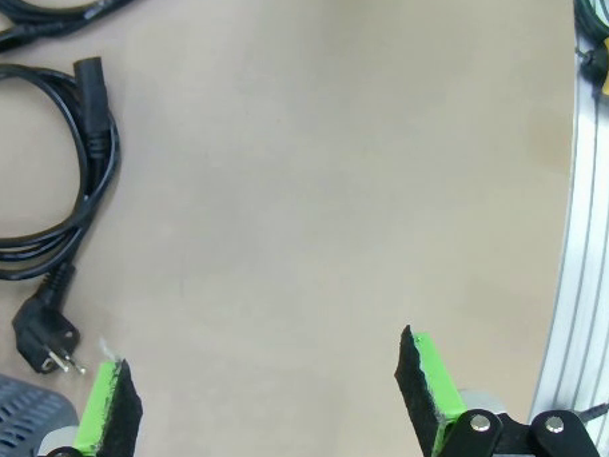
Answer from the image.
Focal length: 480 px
Prompt: 40 cm: is the surface at 96,146 farther than that from the camera? Answer yes or no.
Response: No.

Prompt: Camera distance of the surface at 71,400 in cm?
Response: 27.5

Prompt: Find the depth of the surface at 398,181. Answer in cm.
Response: 30.3

Prompt: Range to the surface at 421,14 in cm?
Response: 31.1

Prompt: What's the range from the camera to the surface at 171,142 in cm?
Response: 28.9

Prompt: Work out how far the surface at 12,52 is from the camera's viewpoint. Answer in cm.
Response: 27.9

Prompt: need distance the surface at 71,400 to the surface at 398,181
Answer in cm.
Response: 25.5

Prompt: Between the surface at 96,146 and the surface at 171,142, what's the distance in cm?
Response: 4.7

